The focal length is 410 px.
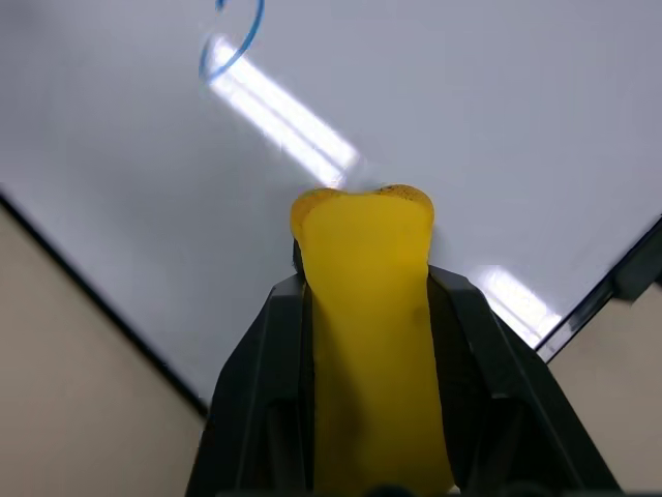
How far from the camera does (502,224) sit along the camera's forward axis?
11.3 centimetres

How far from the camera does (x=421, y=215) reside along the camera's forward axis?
0.097 meters

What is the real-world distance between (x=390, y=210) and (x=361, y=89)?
4.8 centimetres

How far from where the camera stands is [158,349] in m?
0.116

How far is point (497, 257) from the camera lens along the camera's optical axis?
0.112 meters

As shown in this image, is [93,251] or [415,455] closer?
[415,455]

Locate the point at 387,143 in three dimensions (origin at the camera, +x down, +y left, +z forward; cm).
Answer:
(-3.1, -1.8, 12.1)

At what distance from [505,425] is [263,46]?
0.390ft

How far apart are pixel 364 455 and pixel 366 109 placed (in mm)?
93

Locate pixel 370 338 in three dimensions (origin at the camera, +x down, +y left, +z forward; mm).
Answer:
(19, -10, 87)

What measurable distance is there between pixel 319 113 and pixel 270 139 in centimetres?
1.7

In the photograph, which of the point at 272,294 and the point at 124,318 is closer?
the point at 272,294

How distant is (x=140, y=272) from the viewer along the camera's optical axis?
0.119m

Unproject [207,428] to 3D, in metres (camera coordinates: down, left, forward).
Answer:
(0.027, 0.018, 0.060)

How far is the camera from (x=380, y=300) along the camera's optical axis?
0.293ft

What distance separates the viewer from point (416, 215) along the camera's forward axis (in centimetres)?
9.6

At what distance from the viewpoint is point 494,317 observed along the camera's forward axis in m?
0.075

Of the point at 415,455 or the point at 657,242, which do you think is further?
the point at 657,242

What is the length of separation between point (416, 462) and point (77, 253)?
0.109 metres

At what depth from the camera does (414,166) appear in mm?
119

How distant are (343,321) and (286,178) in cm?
5.3
